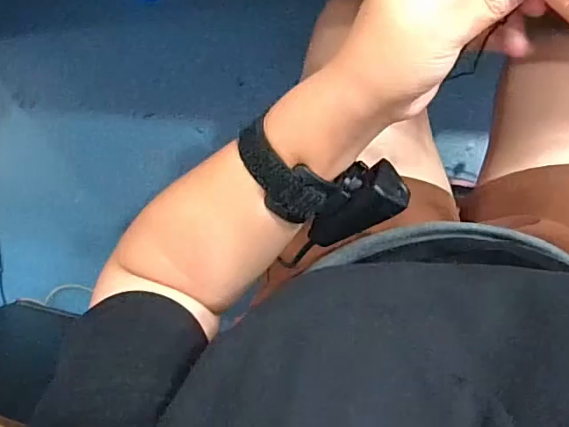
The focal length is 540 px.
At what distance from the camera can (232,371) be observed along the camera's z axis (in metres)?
0.234

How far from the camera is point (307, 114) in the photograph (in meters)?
0.281

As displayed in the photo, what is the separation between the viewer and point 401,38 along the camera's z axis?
24.8 centimetres

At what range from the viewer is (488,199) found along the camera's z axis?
51.0cm

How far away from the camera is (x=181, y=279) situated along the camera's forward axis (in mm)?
335

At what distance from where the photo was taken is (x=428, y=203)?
20.11 inches

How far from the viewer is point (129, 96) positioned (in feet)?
3.815
